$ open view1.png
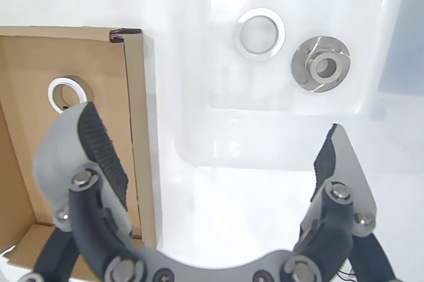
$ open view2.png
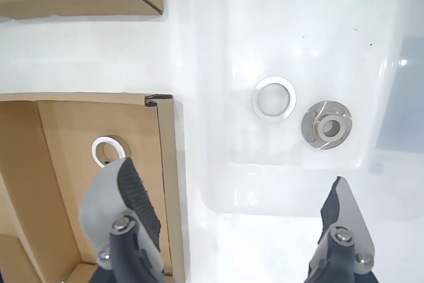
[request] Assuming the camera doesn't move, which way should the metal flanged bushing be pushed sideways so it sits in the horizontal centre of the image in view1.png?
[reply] Left.
